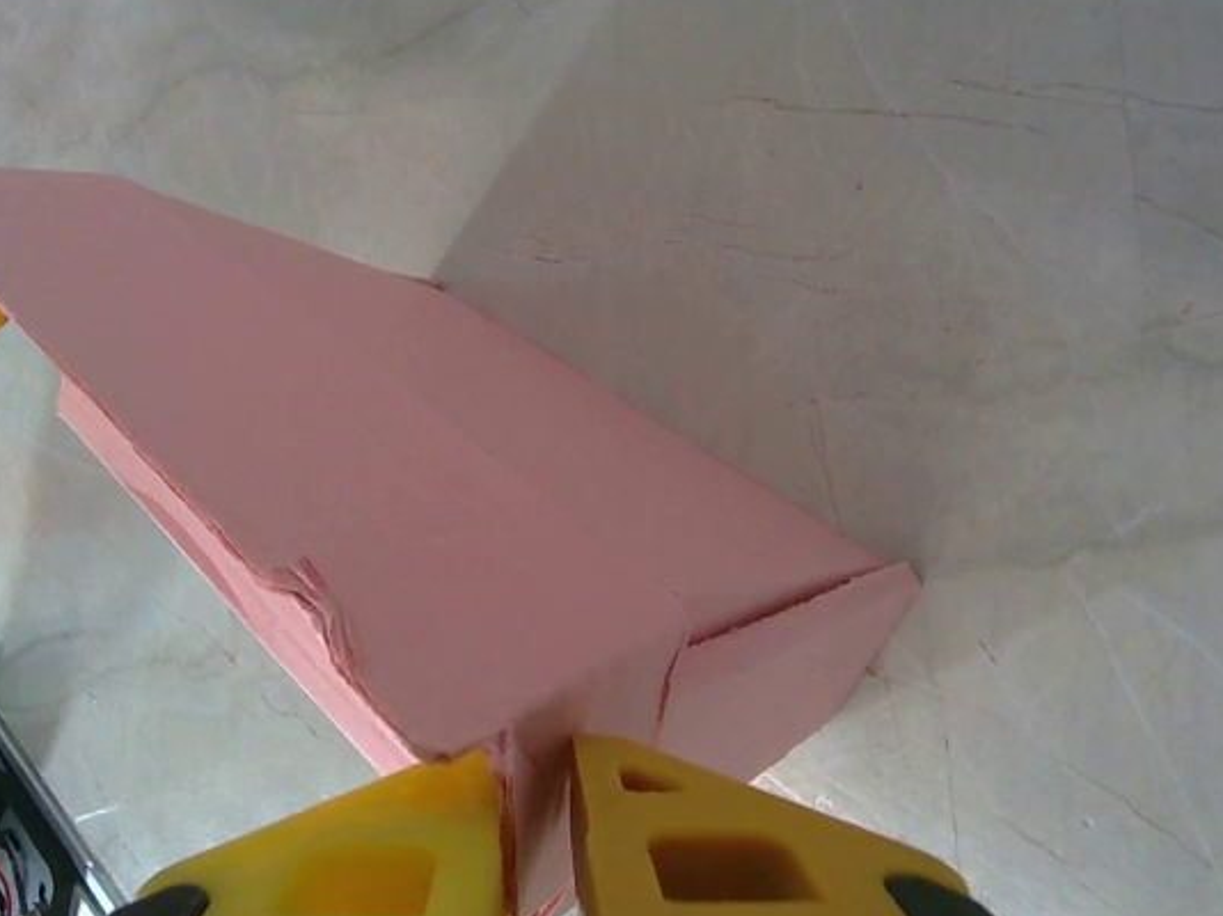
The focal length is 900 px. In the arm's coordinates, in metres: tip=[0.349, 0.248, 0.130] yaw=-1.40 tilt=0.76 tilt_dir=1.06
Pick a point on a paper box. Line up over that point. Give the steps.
Paper box: pixel (468, 543)
Spot straight below the gripper: (683, 713)
Error right in the image ≈ -0.014 m
Error up in the image ≈ 0.024 m
Image right, in the arm's axes = (cos(yaw), sin(yaw)) = (cos(-1.40), sin(-1.40)) = (0.170, -0.985)
Image up, in the arm's axes = (-sin(yaw), cos(yaw)) = (0.985, 0.170)
Move = error right * image right + error up * image up = -0.014 * (0.170, -0.985) + 0.024 * (0.985, 0.170) = (0.021, 0.018) m
Target = tip + move = (0.349, 0.248) + (0.021, 0.018) = (0.370, 0.266) m
Length of the move = sqrt(0.021^2 + 0.018^2) = 0.028 m
Lined up before moving (within 0.02 m)? 0.028 >= 0.02, so no
